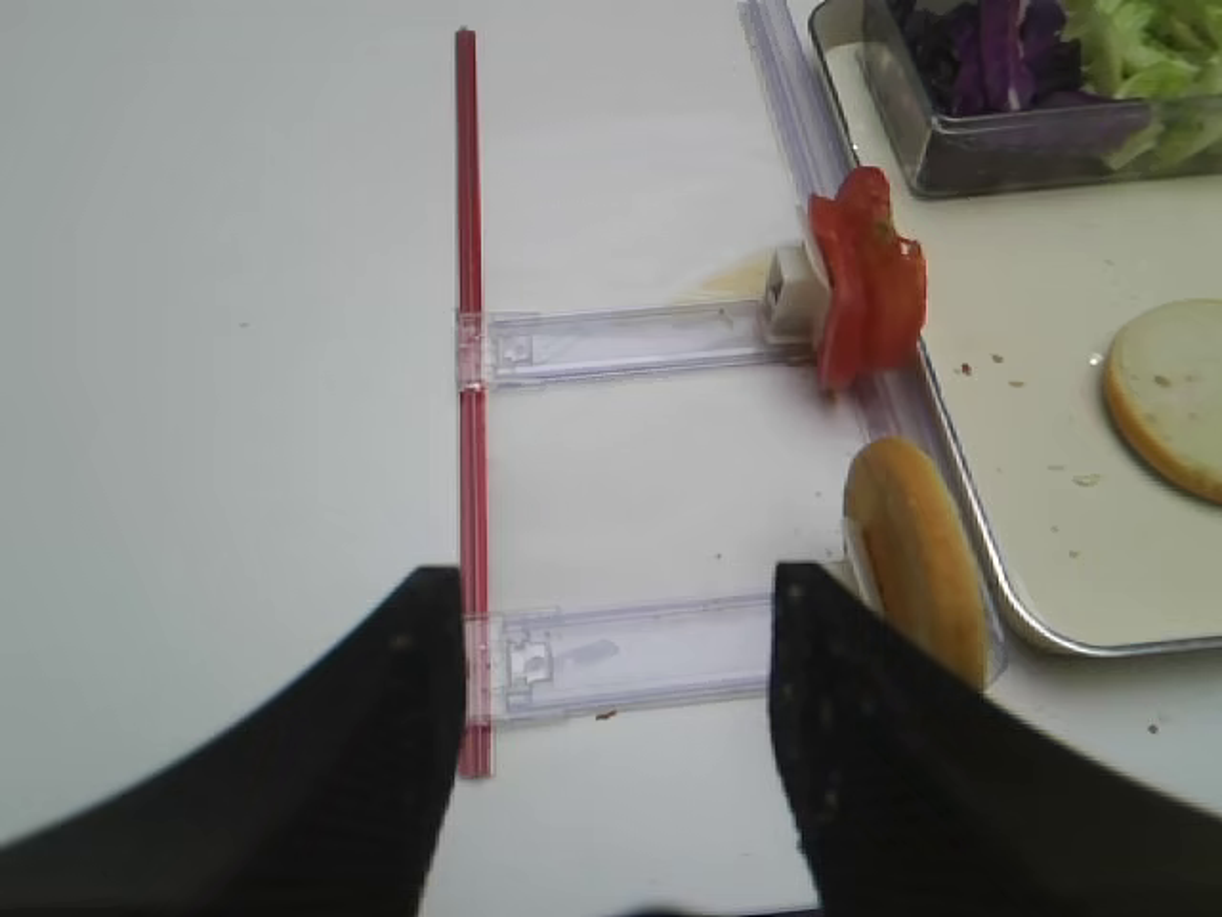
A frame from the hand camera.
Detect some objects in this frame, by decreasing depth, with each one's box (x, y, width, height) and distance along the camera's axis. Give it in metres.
1. purple cabbage: [888, 0, 195, 117], 0.470 m
2. green lettuce: [1064, 0, 158, 170], 0.463 m
3. clear plastic container: [811, 0, 411, 197], 0.436 m
4. round bread slice: [1104, 300, 118, 202], 0.378 m
5. red tomato slice: [808, 195, 59, 197], 0.357 m
6. red tomato slice: [836, 166, 90, 205], 0.357 m
7. metal tray: [810, 0, 412, 657], 0.353 m
8. red rod: [454, 29, 39, 749], 0.315 m
9. round bread slice: [844, 437, 145, 253], 0.258 m

